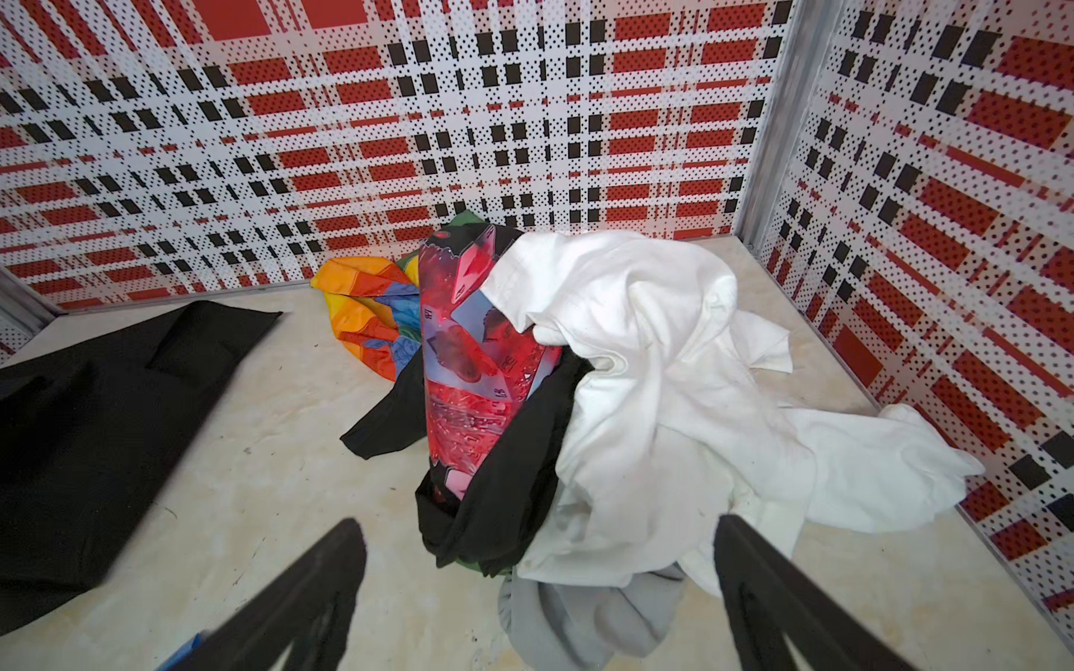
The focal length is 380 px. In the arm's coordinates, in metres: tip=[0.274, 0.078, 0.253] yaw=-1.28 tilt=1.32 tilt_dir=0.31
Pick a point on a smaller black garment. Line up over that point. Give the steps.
Smaller black garment: at (479, 529)
Going straight down, the gripper lands: below the picture
Offset right in the picture ≈ -0.047 m
Offset up in the picture ≈ 0.054 m
Picture right, in the arm's axes = (cos(yaw), sin(yaw)) = (cos(-1.28), sin(-1.28)) = (0.287, -0.958)
Picture up, in the arm's axes = (-sin(yaw), cos(yaw)) = (0.958, 0.287)
Move = offset right · picture right + offset up · picture up = -0.047 · (0.287, -0.958) + 0.054 · (0.958, 0.287) = (0.038, 0.061) m
New position = tip + move = (0.274, 0.078) + (0.038, 0.061) = (0.312, 0.139) m
Distance to move = √(0.038² + 0.061²) = 0.072 m
Already lined up (within 0.02 m)? 0.072 ≥ 0.02, so no
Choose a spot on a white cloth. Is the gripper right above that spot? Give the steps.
White cloth: at (684, 448)
Going straight down, the gripper lands: below the picture
Offset right in the picture ≈ 0.094 m
Offset up in the picture ≈ 0.114 m
Picture right, in the arm's axes = (cos(yaw), sin(yaw)) = (cos(-1.28), sin(-1.28)) = (0.287, -0.958)
Picture up, in the arm's axes = (-sin(yaw), cos(yaw)) = (0.958, 0.287)
Move = offset right · picture right + offset up · picture up = 0.094 · (0.287, -0.958) + 0.114 · (0.958, 0.287) = (0.136, -0.057) m
New position = tip + move = (0.274, 0.078) + (0.136, -0.057) = (0.410, 0.021) m
Distance to move = √(0.136² + (-0.057)²) = 0.147 m
Lined up (within 0.02 m)? 0.147 ≥ 0.02, so no
